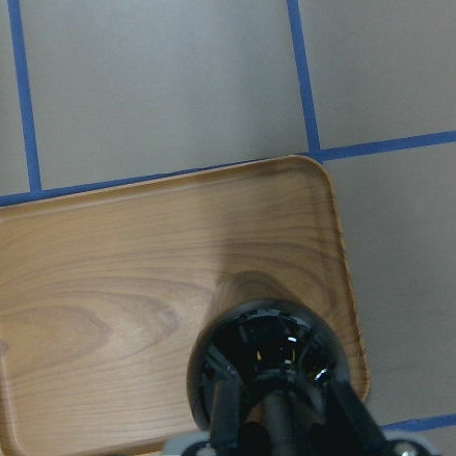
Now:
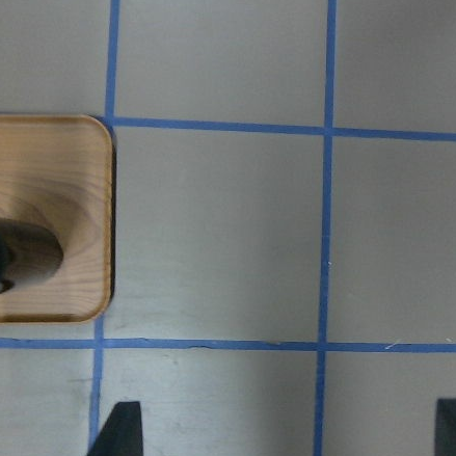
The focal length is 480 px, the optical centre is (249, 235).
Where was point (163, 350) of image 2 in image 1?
[441, 430]
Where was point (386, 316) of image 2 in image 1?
out of view
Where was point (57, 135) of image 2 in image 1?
[260, 186]
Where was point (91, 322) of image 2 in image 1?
hidden
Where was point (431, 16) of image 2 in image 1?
out of view
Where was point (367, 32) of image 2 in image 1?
out of view
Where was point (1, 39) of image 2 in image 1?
[167, 81]
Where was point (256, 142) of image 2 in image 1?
out of view
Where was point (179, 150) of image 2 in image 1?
[409, 175]
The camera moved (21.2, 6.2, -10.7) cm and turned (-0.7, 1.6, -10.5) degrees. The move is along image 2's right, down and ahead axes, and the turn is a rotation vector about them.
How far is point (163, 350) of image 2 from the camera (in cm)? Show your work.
In image 1: (441, 430)
Lens distortion: small
Corrected for the turn = (441, 430) rotated by (0.7, -1.6, 10.5) degrees = (387, 451)
Disparity in x = 387 - 163 = 224 px
Pixels from centre = 387 - 249 = 138 px
Depth = (focal length · move right - pixels from centre · move ahead) / disparity = (480 · 21.2 - 138 · (-10.7)) / 224 = (10176 - (-1476.6)) / 224 = 11652.6 / 224 = 52.0 cm
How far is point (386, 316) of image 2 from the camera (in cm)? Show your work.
In image 1: out of view, so can't triangulate
Depth ≈ 53.8 cm
